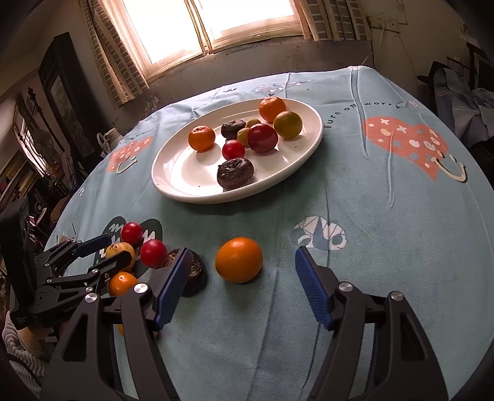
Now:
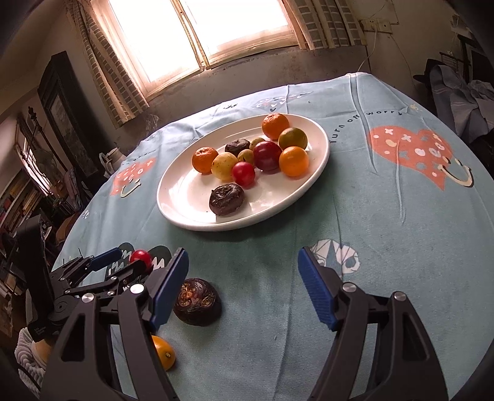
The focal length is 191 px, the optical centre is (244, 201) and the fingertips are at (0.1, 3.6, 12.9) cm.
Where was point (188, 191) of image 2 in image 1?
[182, 167]
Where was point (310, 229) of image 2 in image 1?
[298, 205]
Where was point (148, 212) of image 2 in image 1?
[142, 188]
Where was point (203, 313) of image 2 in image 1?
[188, 282]
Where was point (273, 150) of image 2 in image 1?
[267, 132]
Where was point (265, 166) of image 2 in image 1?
[259, 147]
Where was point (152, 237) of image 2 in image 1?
[145, 211]
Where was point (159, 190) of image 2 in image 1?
[154, 165]
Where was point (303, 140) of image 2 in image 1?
[297, 124]
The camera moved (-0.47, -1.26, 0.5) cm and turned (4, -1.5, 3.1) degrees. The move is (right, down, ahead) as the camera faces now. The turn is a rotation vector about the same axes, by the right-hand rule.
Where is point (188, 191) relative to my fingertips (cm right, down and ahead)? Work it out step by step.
Match in image 1: (182, 167)
Lens distortion: small
Without the rotation = (182, 167) rotated by (-4, 1.5, -3.1) degrees = (187, 184)
Disparity in y = 184 - 191 = -7 px, too small to triangulate
Estimated depth ~ 28.4 cm
Right of the camera ~ -8.7 cm
Down from the camera ~ -1.6 cm
Offset = (right, down, depth) - fingertips = (-8.7, -1.6, 28.4) - (0.1, 3.6, 12.9) = (-8.8, -5.2, 15.5) cm
Between the fingers? no
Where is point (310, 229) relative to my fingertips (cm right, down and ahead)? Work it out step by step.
Match in image 1: (298, 205)
Lens distortion: too large to triangulate
Estimated depth ~ 17.0 cm
Right of the camera ~ 6.1 cm
Down from the camera ~ 2.6 cm
Offset = (right, down, depth) - fingertips = (6.1, 2.6, 17.0) - (0.1, 3.6, 12.9) = (6.0, -1.0, 4.1) cm
Between the fingers? no
